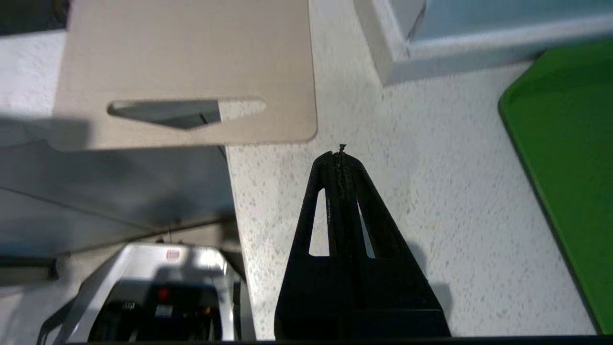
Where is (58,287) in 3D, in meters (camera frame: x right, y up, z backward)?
(-0.828, -0.372, -1.007)

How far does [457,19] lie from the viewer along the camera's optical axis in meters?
0.264

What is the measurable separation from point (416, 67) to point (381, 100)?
0.045m

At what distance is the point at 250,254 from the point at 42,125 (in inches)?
9.17

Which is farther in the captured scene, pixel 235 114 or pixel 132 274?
pixel 132 274

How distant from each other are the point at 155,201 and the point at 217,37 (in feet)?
1.513

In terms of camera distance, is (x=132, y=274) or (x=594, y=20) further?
(x=132, y=274)

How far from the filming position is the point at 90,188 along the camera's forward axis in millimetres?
512

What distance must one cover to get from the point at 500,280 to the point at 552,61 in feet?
0.755

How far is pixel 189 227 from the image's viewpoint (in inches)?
41.31

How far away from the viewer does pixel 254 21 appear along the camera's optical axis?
1.079ft

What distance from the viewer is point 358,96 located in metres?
0.313

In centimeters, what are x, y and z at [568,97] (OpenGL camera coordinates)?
(28.5, 8.5, -33.2)

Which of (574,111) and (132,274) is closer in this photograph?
(574,111)

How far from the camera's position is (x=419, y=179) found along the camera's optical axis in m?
0.290

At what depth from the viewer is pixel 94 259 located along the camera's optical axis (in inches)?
40.90

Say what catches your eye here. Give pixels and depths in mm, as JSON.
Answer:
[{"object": "cutting board", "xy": [187, 57], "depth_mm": 311}]

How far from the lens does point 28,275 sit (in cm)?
89.5
